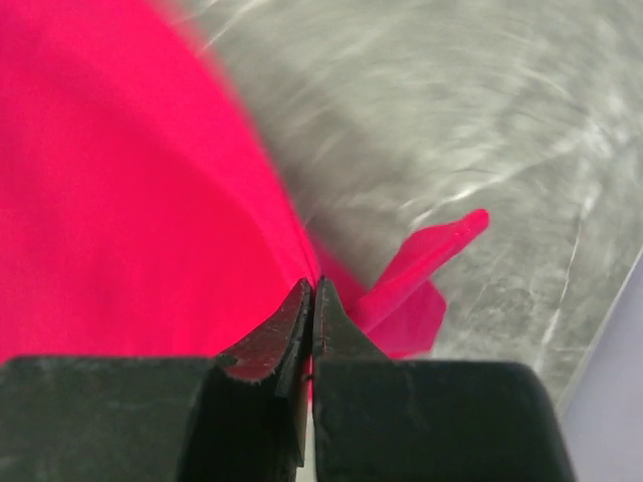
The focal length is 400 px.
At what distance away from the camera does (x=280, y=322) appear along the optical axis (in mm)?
99

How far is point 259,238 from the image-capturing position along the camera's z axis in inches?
11.08

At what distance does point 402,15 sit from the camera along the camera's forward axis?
0.314 meters

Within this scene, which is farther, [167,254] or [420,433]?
[167,254]

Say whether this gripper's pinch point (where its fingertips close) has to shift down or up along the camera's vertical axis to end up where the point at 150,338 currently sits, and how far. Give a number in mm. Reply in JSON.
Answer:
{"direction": "down", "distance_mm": 55}

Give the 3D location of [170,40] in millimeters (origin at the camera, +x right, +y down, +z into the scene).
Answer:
(-121, -150, 296)

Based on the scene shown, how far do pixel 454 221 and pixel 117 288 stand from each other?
10.15 inches

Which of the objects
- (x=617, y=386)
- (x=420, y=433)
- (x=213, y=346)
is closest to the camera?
(x=420, y=433)

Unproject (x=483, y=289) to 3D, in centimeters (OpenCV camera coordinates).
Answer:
(12.7, 4.2, 32.4)

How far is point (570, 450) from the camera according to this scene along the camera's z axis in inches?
13.09

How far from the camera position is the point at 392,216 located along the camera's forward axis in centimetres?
31.8

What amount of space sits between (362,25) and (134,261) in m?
0.254

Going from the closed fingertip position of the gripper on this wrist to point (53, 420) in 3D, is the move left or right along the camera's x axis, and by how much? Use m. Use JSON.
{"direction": "left", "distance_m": 0.016}

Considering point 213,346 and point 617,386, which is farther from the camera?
point 617,386

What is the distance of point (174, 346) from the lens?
0.292 meters

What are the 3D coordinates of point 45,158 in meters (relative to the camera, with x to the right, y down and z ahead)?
(-0.210, -0.060, 0.289)

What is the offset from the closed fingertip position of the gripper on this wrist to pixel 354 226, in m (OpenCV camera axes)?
(0.025, -0.029, 0.167)

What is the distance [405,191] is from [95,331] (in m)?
0.258

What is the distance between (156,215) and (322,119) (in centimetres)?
14.6

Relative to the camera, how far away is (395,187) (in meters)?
0.318

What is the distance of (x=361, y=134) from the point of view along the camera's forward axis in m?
0.315

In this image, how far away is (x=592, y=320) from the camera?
33.1 cm

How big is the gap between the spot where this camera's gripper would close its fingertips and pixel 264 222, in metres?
0.142

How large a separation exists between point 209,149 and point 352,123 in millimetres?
112

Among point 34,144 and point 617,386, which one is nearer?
point 34,144

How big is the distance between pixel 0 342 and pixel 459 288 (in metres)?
0.351

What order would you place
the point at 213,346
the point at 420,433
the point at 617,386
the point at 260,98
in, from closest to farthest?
the point at 420,433, the point at 213,346, the point at 260,98, the point at 617,386
